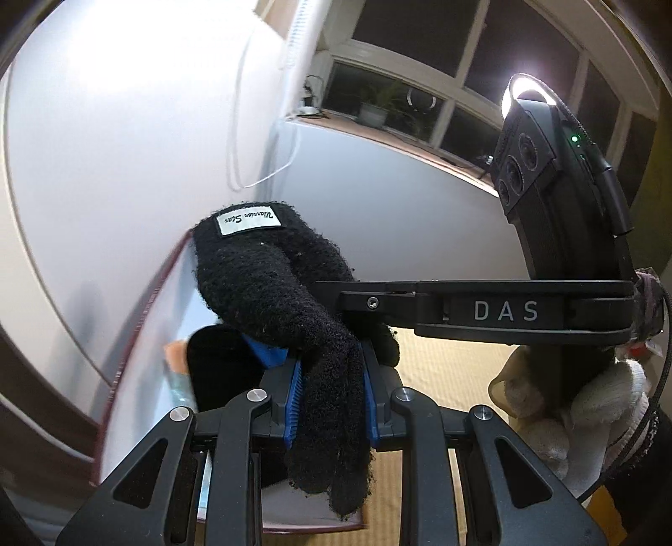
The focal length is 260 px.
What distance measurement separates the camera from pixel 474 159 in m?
1.219

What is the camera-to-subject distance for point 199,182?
28.6cm

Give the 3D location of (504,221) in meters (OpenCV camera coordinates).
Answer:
(0.568, -0.186, 0.695)

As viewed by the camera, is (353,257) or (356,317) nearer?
(356,317)

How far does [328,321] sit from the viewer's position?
0.121 metres

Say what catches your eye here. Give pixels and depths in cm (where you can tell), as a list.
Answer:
- potted plant (374, 109): 102.2 cm
- open box (139, 336): 18.3 cm
- black fuzzy glove (269, 286): 12.4 cm
- white wall (105, 147)

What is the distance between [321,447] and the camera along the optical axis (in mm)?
94

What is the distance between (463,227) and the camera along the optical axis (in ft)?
2.362

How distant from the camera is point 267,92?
1.325ft

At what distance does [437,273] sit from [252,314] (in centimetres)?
82.1

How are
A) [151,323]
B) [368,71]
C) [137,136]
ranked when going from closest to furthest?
[137,136] < [151,323] < [368,71]

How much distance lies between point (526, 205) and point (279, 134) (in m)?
0.645

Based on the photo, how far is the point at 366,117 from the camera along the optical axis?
1053mm

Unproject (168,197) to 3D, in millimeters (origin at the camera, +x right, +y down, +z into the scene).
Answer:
(-171, -86, 223)

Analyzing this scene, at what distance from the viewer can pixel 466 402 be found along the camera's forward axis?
0.303m

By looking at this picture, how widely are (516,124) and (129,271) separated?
0.946ft

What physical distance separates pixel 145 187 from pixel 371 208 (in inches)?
24.02

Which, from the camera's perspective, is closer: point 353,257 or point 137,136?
point 137,136
